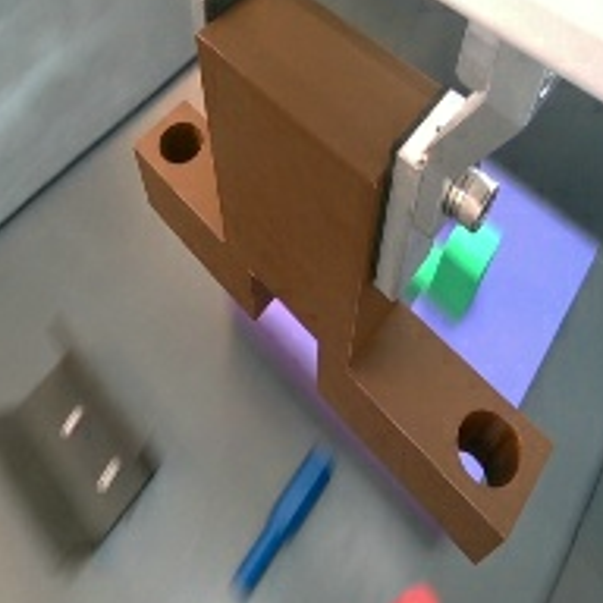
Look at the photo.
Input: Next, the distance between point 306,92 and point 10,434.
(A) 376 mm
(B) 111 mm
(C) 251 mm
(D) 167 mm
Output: A
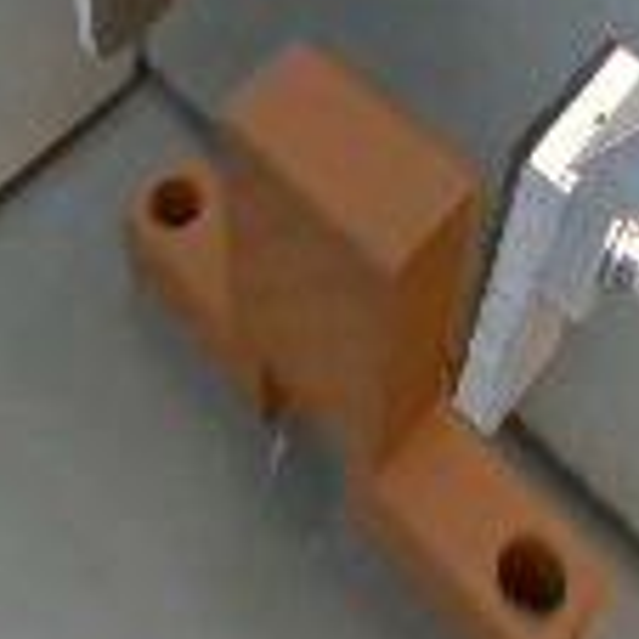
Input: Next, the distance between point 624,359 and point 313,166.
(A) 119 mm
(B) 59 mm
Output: A
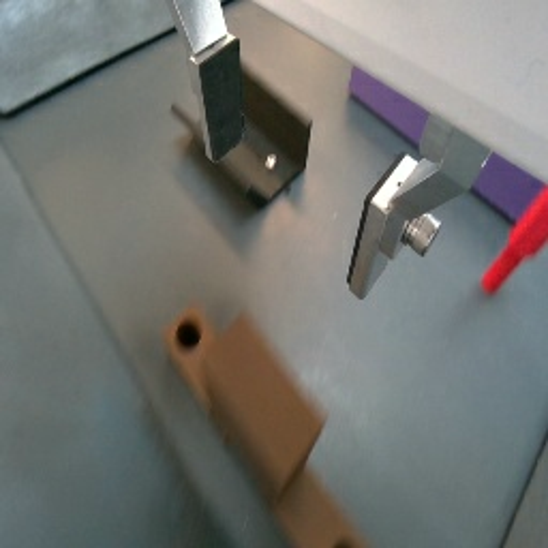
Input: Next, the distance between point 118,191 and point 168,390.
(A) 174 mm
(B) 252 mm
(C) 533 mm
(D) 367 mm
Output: A
